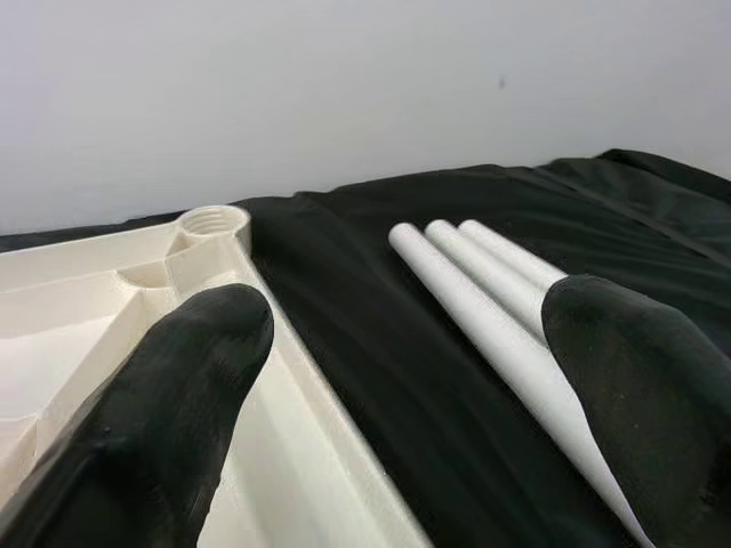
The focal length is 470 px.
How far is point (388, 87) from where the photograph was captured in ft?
1.60

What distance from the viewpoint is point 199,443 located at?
0.07 m

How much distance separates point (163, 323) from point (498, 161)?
57.8cm

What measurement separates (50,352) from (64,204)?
7.70 inches

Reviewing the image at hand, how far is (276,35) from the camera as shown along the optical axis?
1.380 feet

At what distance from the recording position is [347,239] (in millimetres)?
407

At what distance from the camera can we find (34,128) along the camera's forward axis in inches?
15.13

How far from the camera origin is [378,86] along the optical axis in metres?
0.48

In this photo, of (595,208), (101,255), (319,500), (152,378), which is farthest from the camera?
(595,208)

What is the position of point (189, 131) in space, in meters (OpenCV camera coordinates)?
(-0.169, -0.129, 0.431)

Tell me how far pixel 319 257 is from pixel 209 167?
0.536ft

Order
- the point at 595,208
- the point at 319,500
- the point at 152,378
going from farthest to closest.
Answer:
the point at 595,208 > the point at 319,500 > the point at 152,378

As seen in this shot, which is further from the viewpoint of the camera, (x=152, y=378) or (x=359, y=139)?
(x=359, y=139)

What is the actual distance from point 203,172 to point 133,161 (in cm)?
6.3

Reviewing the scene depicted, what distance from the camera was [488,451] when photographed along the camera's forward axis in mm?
231

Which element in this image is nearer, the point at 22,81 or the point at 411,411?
the point at 411,411

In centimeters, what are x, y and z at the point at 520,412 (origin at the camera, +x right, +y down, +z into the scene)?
(8.1, 7.7, 25.1)

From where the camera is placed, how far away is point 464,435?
239 mm

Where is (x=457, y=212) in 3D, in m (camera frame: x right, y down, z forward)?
(0.088, -0.058, 0.469)

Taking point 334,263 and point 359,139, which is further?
point 359,139

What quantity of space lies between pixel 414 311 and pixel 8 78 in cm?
36.1

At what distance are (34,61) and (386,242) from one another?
314 millimetres

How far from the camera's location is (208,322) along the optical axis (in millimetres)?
77
